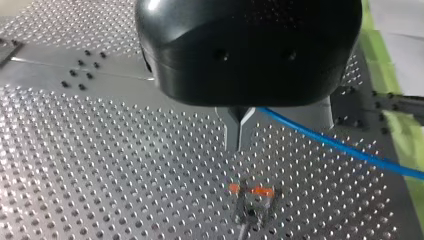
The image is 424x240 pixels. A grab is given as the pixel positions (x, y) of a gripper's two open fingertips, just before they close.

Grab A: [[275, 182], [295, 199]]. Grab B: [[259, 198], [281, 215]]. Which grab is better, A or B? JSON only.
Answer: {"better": "B", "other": "misses"}

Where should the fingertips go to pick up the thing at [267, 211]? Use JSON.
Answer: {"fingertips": [[220, 213], [294, 194]]}

